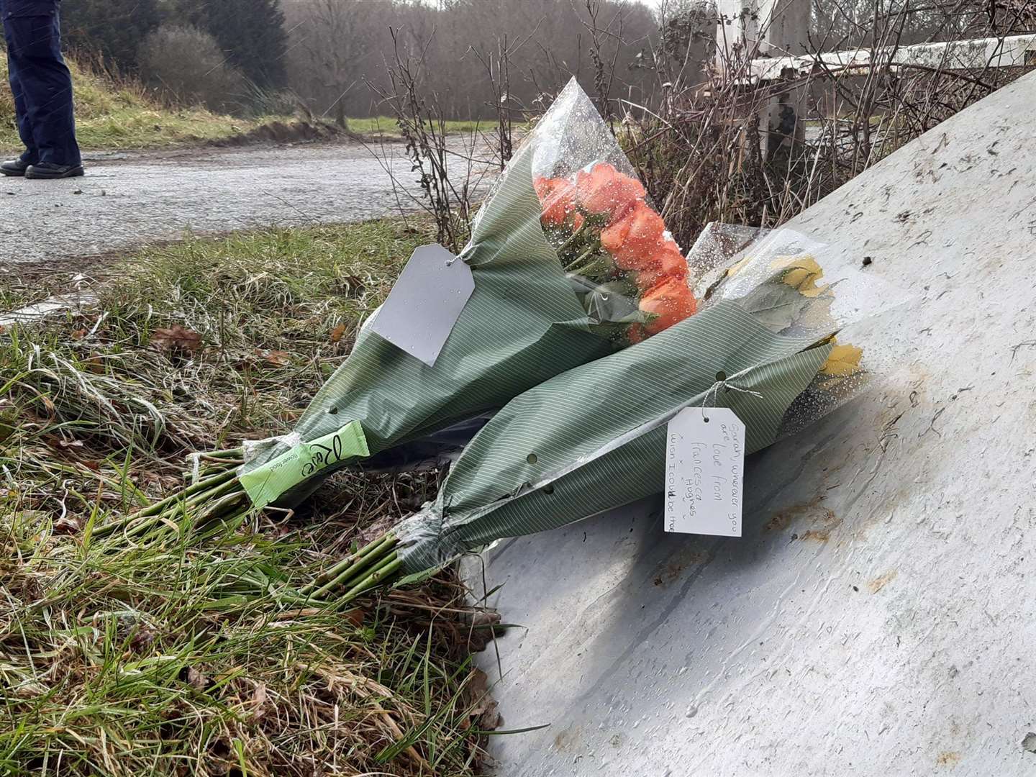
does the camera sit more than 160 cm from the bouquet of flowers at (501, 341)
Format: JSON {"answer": false}
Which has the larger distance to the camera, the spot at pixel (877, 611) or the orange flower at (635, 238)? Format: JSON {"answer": "orange flower at (635, 238)"}
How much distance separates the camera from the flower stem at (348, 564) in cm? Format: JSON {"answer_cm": 99.6}
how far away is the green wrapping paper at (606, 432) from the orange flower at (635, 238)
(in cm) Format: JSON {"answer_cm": 18.2}
